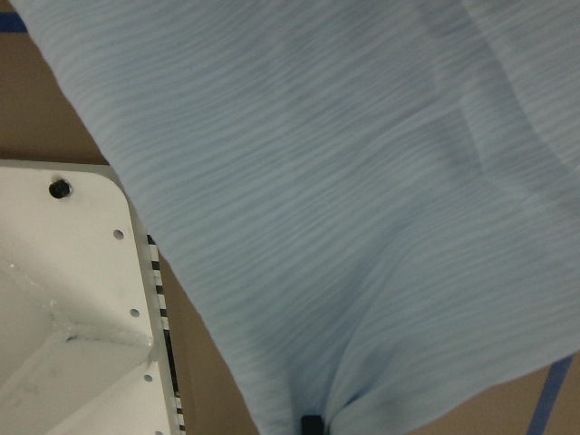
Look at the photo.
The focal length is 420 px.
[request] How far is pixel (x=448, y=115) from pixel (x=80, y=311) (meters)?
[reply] Around 0.268 meters, point to point.
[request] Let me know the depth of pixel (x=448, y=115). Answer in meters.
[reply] Looks like 0.190 meters.
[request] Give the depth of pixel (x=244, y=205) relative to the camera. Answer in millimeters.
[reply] About 182 millimeters from the camera.
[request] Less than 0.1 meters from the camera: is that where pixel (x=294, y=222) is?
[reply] no
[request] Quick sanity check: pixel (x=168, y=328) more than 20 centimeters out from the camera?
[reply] yes
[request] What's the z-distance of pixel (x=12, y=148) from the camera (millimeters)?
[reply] About 248 millimeters.
